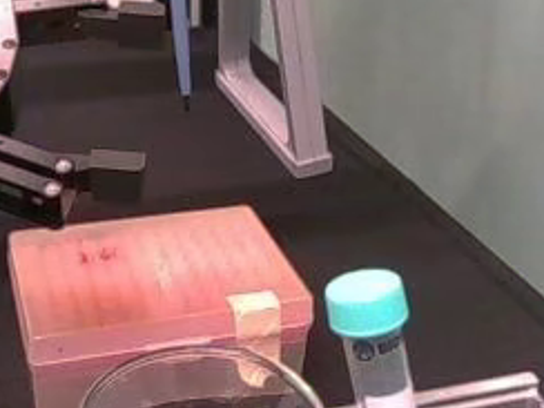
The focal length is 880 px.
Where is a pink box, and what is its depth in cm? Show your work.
Pixel: (112, 293)
Endpoints: (22, 339), (305, 289)
Apparent span = sqrt((305 - 22)^2 + (339 - 289)^2) = 287 px
Physical span ≈ 11.6 cm
Depth = focal length * physical span / apparent span = 880 * 11.6 / 287 = 35.6 cm
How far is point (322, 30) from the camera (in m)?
1.483
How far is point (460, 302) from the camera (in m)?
0.448
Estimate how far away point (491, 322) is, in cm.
43.3
